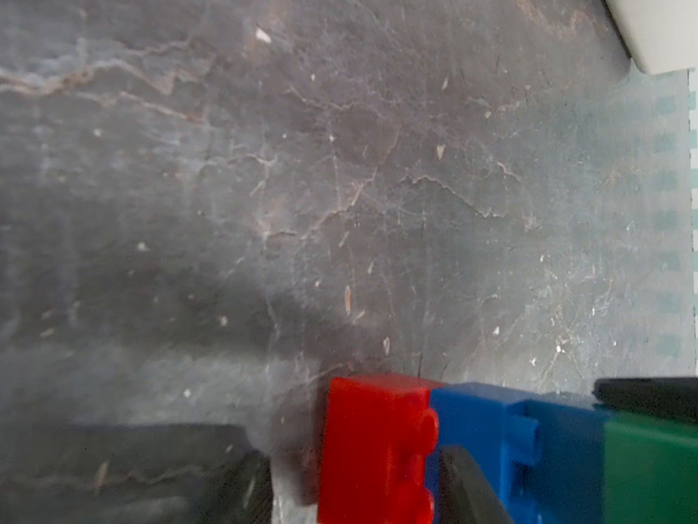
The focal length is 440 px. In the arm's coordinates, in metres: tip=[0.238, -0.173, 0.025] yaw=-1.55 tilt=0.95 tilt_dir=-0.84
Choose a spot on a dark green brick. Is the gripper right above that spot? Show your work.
Dark green brick: pixel (668, 519)
Where the gripper would land: (301, 455)
Error right in the picture ~ 0.030 m
Error up in the picture ~ -0.002 m
Picture right, in the arm's axes = (cos(yaw), sin(yaw)) = (cos(-1.55), sin(-1.55)) = (0.021, -1.000)
Picture up, in the arm's axes = (-sin(yaw), cos(yaw)) = (1.000, 0.021)
Move = error right * picture right + error up * picture up = 0.030 * (0.021, -1.000) + (-0.002) * (1.000, 0.021) = (-0.001, -0.030) m
Target = tip + move = (0.238, -0.173) + (-0.001, -0.030) = (0.237, -0.203) m
Distance to move = sqrt((-0.001)**2 + (-0.030)**2) = 0.030 m
Lined up (within 0.02 m)? 0.030 >= 0.02, so no
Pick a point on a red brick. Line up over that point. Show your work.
Red brick: pixel (376, 458)
Where the gripper would land: (301, 455)
Error right in the picture ~ 0.007 m
Error up in the picture ~ 0.002 m
Picture right, in the arm's axes = (cos(yaw), sin(yaw)) = (cos(-1.55), sin(-1.55)) = (0.021, -1.000)
Picture up, in the arm's axes = (-sin(yaw), cos(yaw)) = (1.000, 0.021)
Move = error right * picture right + error up * picture up = 0.007 * (0.021, -1.000) + 0.002 * (1.000, 0.021) = (0.002, -0.007) m
Target = tip + move = (0.238, -0.173) + (0.002, -0.007) = (0.240, -0.180) m
Distance to move = sqrt(0.002**2 + (-0.007)**2) = 0.007 m
Lined up to begin with (within 0.02 m)? 0.007 < 0.02, so yes
